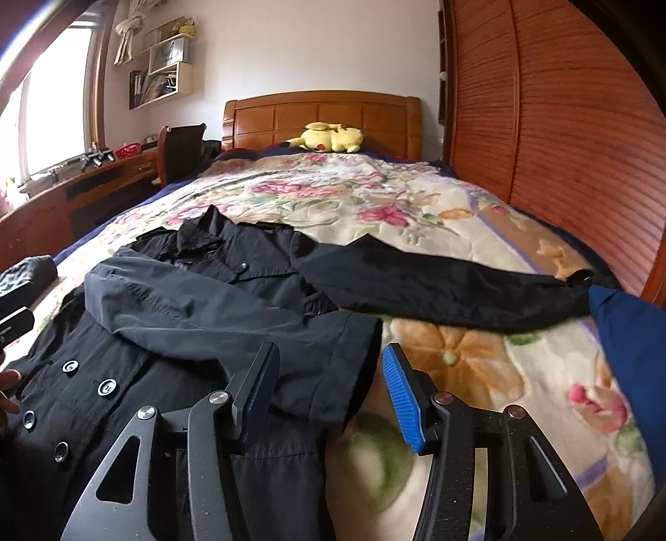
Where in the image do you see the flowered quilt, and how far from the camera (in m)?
[458, 362], 0.219 m

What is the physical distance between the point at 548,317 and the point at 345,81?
187.3 cm

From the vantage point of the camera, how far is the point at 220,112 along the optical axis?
1.53 m

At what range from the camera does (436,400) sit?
0.233 feet

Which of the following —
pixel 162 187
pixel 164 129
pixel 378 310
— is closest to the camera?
pixel 378 310

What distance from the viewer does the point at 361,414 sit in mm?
177

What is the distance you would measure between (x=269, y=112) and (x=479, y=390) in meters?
1.92

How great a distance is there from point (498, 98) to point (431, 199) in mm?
636

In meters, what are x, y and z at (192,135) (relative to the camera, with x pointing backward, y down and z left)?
(-1.147, -0.852, 0.808)

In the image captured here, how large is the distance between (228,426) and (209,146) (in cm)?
190.3

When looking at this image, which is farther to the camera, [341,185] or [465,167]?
[465,167]

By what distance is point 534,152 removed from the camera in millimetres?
570

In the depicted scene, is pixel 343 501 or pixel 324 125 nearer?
pixel 343 501

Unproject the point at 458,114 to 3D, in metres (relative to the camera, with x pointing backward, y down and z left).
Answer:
(-1.091, -0.939, -0.690)

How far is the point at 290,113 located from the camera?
1494mm

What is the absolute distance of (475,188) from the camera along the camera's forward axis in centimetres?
70.0

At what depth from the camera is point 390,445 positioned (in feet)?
0.52

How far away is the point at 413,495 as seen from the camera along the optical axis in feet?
0.41
